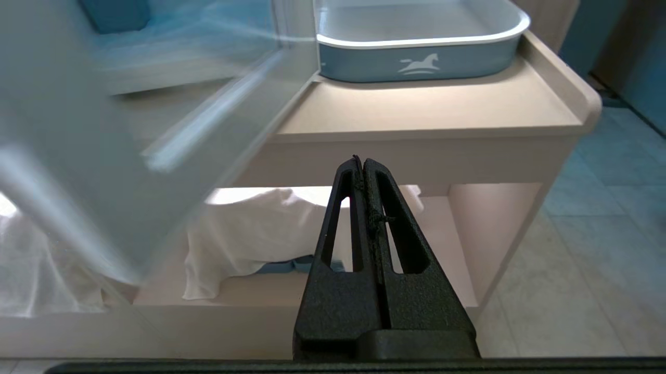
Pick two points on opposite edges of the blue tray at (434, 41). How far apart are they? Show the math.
Actual size ≈ 29.4 cm
Opposite edges: (317, 41), (519, 41)
Apparent size = 519 − 317 = 202 px
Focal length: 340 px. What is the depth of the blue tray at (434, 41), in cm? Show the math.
Distance from the camera = focal length × actual size ÷ apparent size = 340 × 29.4 ÷ 202 = 49.5 cm
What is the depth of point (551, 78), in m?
0.468
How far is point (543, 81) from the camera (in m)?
0.482
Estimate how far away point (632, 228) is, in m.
1.385
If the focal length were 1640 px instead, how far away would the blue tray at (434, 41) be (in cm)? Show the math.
Distance from the camera = focal length × actual size ÷ apparent size = 1640 × 29.4 ÷ 202 = 238.7 cm
